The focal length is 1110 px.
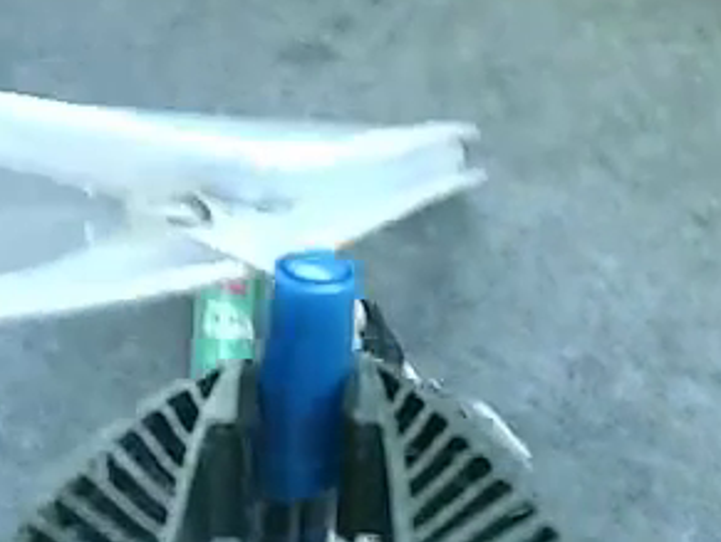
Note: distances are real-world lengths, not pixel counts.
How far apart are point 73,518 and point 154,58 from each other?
13.74 inches

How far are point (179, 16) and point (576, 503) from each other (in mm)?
241

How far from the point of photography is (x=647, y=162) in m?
0.36

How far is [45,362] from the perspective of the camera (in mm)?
380

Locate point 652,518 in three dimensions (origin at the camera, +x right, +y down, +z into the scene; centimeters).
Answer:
(8.1, 6.8, 31.6)

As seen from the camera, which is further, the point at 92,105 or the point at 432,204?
the point at 92,105

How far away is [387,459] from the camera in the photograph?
4.40 inches

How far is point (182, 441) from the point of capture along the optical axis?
4.47 inches

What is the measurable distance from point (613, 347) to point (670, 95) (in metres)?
0.09

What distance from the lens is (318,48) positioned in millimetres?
414

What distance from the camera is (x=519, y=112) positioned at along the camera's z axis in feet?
1.26

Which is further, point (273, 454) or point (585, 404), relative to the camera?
point (585, 404)

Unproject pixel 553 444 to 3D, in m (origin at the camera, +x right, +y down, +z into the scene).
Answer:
(0.056, 0.050, 0.331)

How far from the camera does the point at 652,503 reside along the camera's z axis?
318mm

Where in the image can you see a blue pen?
[305,332]

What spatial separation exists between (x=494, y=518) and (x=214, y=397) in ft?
0.11

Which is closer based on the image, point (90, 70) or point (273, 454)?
point (273, 454)

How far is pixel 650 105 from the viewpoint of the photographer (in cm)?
37.5
